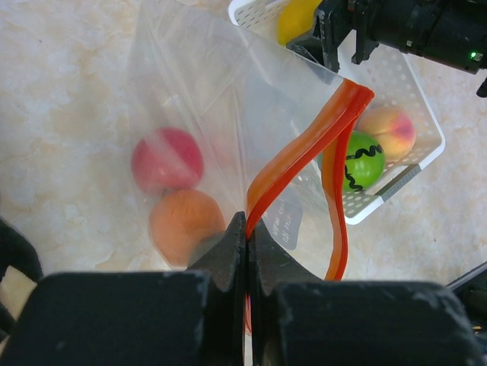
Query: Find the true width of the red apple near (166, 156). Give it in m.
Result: 0.086
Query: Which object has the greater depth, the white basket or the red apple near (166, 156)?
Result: white basket
